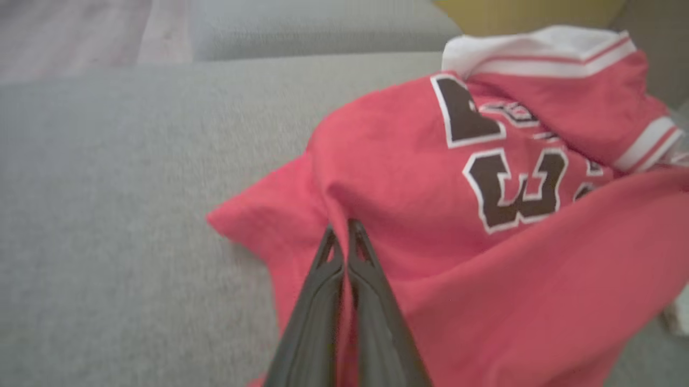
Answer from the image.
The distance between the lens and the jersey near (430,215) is 11.4 cm.
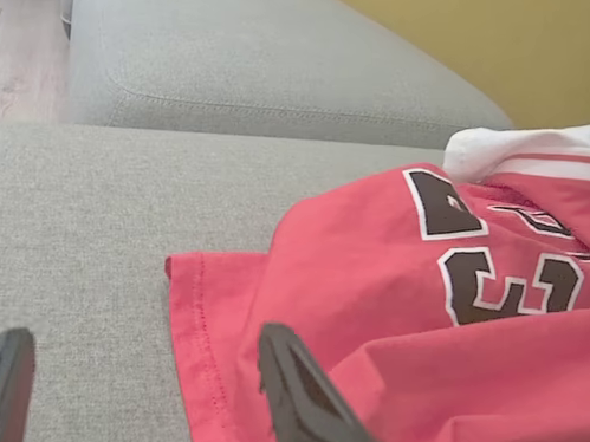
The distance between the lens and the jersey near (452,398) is 22.8 cm.
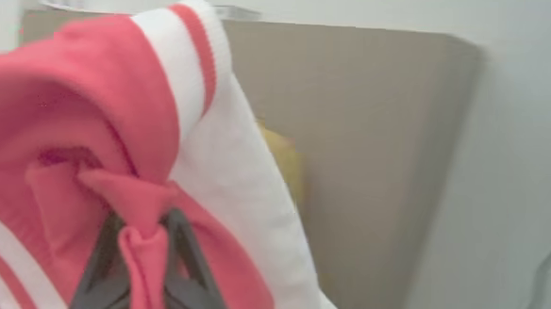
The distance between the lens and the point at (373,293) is 96.9 cm.
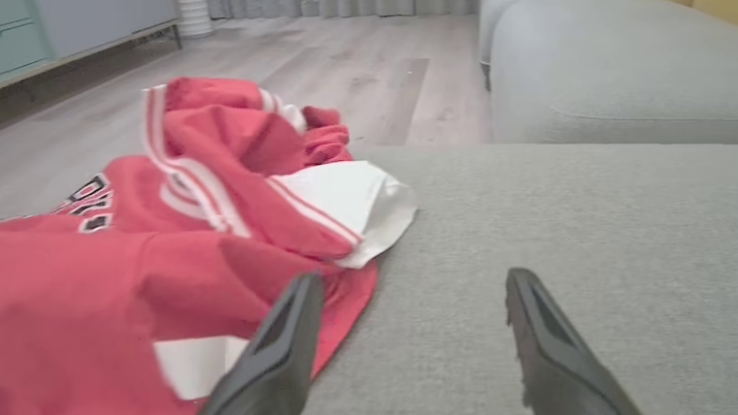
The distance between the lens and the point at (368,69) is 228.7 cm.
